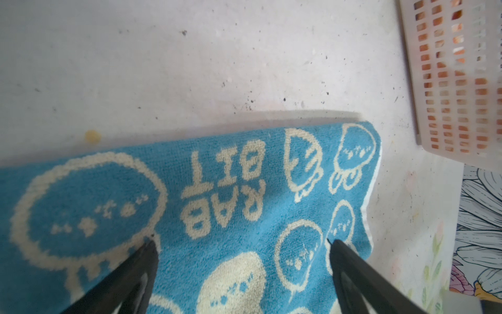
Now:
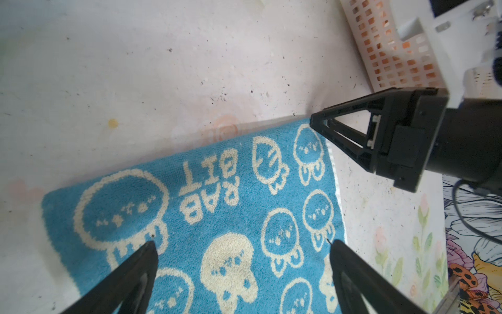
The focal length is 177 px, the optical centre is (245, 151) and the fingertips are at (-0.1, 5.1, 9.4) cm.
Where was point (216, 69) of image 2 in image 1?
[243, 67]
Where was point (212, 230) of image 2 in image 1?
[221, 251]
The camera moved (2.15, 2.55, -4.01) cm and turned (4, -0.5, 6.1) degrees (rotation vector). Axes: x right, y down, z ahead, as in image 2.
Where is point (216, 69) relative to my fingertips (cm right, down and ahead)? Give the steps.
Same point in image 1: (243, 67)
Lens distortion: small
Without the rotation = (243, 67) rotated by (-4, 0.5, -6.1) degrees = (237, 82)
Parallax in x = 237 - 216 = 21 px
Pixels from centre = 237 - 245 = -8 px
Depth = (focal length * move right - pixels from centre * move ahead) / parallax = (177 * 2.15 - (-8) * (-4.01)) / 21 = (380.55 - 32.08) / 21 = 348.47 / 21 = 16.6 cm
Right of the camera ≈ -2.7 cm
Down from the camera ≈ -7.2 cm
Offset = (right, down, depth) - fingertips = (-2.7, -7.2, 16.6) - (-0.1, 5.1, 9.4) = (-2.6, -12.3, 7.2) cm
If I closed now, would that point be between the fingertips? no
